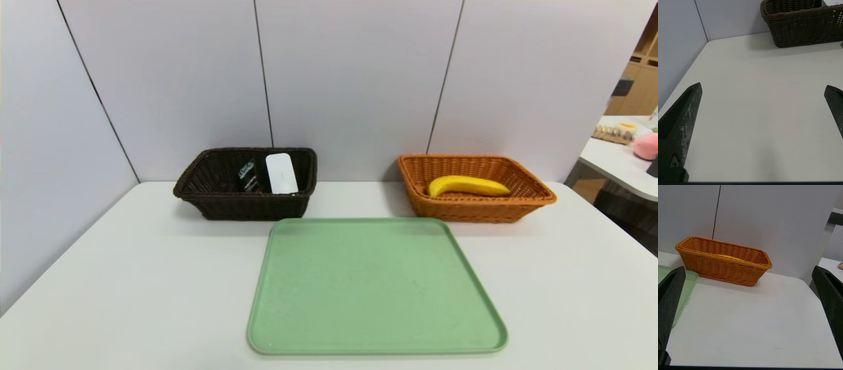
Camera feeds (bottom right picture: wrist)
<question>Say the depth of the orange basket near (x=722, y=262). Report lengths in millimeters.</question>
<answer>476 mm</answer>
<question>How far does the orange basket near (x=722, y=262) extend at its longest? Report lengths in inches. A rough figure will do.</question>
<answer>10 in</answer>
